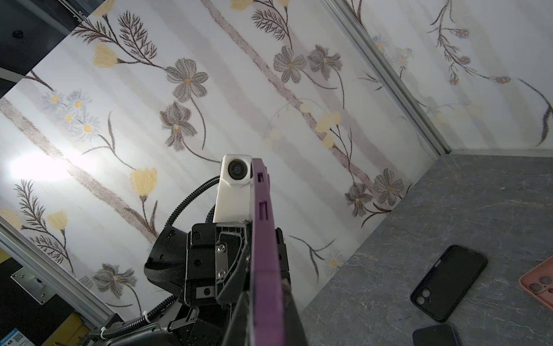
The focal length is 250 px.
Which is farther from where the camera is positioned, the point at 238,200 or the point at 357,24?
the point at 357,24

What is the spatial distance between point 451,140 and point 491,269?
431mm

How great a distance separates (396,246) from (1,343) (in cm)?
100.1

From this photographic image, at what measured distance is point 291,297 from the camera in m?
0.090

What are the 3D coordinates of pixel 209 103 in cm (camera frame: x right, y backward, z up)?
(-18.8, -68.6, 18.5)

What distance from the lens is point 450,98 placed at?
0.680 meters

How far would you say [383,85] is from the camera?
77.9cm

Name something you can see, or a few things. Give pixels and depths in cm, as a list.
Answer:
- black case (448, 281): 50.5 cm

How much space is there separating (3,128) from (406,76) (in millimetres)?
1081

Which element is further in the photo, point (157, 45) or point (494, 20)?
point (157, 45)

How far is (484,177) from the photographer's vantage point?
2.050 ft

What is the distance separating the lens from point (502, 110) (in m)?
0.597

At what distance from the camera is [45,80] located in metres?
0.593

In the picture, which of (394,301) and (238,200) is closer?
(238,200)

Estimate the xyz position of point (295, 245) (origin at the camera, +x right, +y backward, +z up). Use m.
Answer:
(0.059, -0.776, -0.207)

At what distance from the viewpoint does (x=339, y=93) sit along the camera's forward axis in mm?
759

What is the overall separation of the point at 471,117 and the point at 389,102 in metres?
0.210

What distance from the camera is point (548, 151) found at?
0.559 meters
